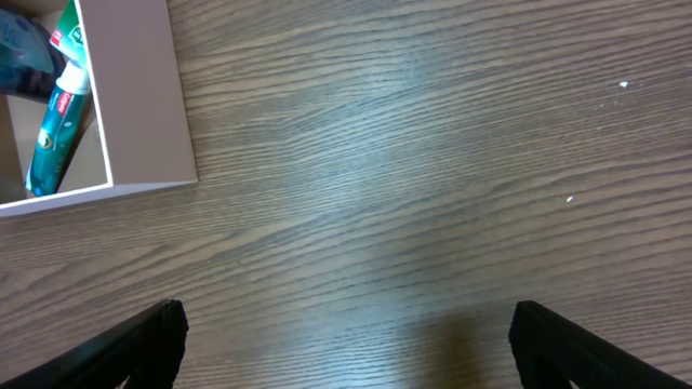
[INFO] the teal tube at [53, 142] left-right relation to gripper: Left
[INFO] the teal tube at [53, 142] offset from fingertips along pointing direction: 9 in
